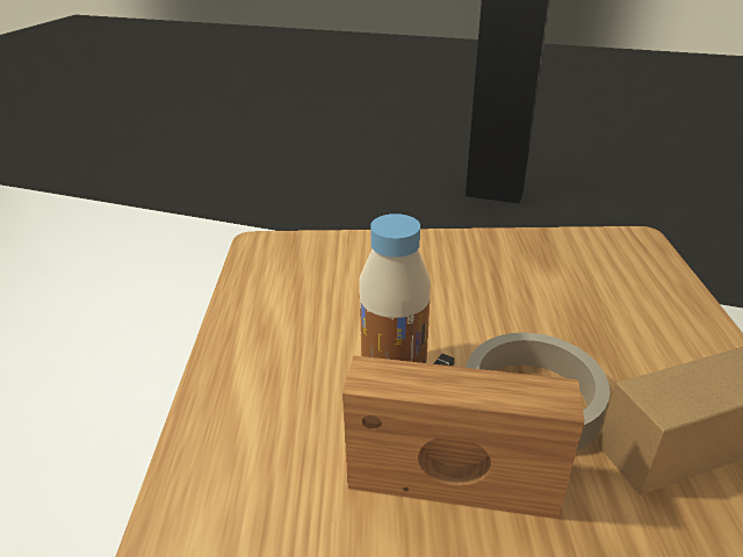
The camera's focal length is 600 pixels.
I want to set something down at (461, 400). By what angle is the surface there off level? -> roughly 1°
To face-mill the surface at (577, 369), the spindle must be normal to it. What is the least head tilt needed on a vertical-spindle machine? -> roughly 90°
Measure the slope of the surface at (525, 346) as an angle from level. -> roughly 88°
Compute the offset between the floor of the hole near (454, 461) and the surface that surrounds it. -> roughly 1.3 cm
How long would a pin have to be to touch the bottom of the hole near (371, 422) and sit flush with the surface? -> roughly 0.4 cm
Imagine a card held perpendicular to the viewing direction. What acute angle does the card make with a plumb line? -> roughly 34°
